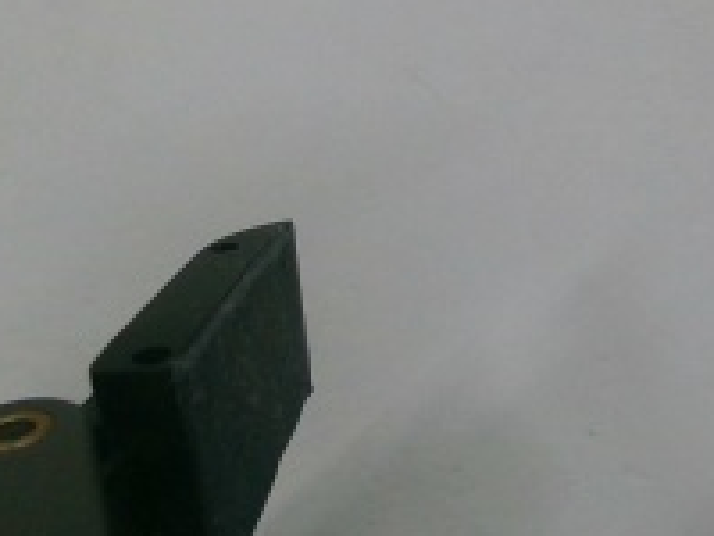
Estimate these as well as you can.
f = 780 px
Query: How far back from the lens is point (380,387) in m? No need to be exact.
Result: 0.14
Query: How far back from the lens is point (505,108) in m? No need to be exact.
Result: 0.17
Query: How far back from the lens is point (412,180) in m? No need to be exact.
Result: 0.16
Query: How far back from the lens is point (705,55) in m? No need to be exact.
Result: 0.18
